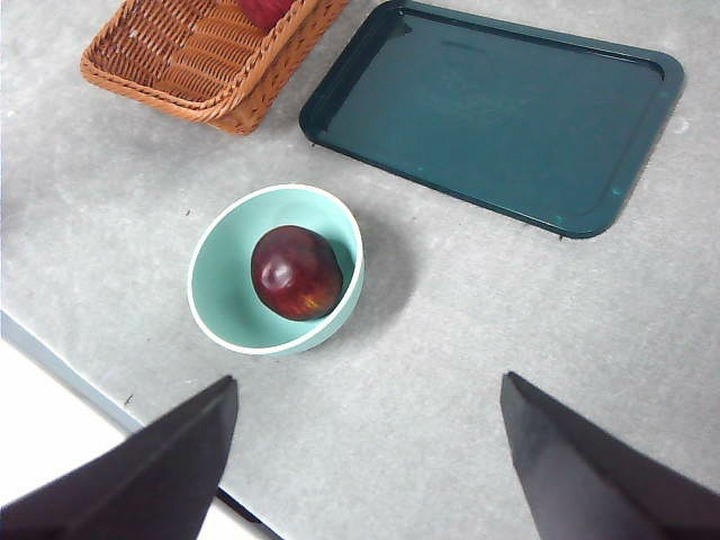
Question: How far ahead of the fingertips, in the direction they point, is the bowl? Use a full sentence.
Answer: Projected onto the approach axis, the distance from the fingertips to the bowl comes to 22.0 cm.

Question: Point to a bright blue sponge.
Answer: I don't see the bright blue sponge anywhere in the frame.

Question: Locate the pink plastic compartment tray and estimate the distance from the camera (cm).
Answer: I can't tell, because I don't see any pink plastic compartment tray.

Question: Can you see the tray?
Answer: yes

